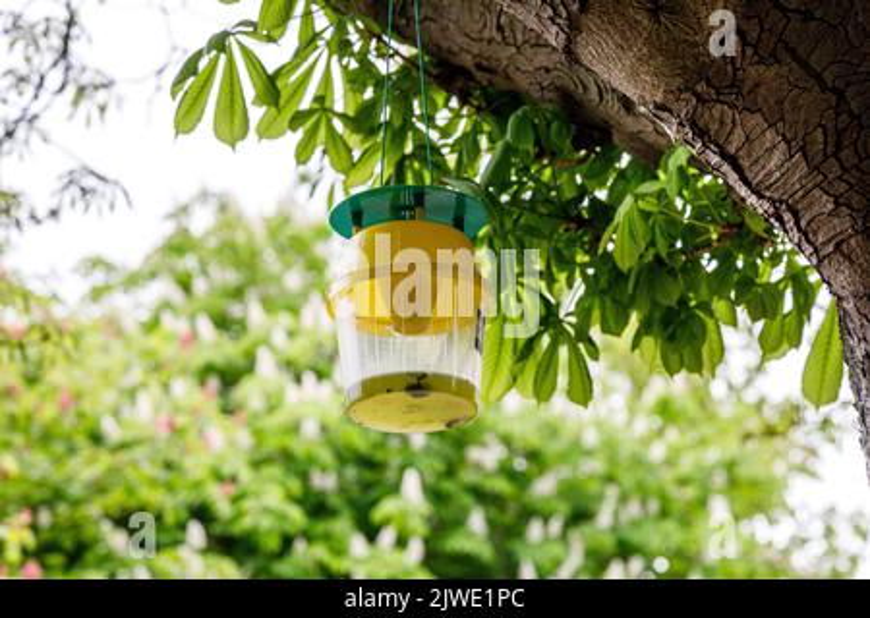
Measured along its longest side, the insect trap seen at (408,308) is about 0.22 metres.
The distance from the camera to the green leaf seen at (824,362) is 1.86 metres.
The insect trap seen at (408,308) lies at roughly 1.70 metres from the camera.
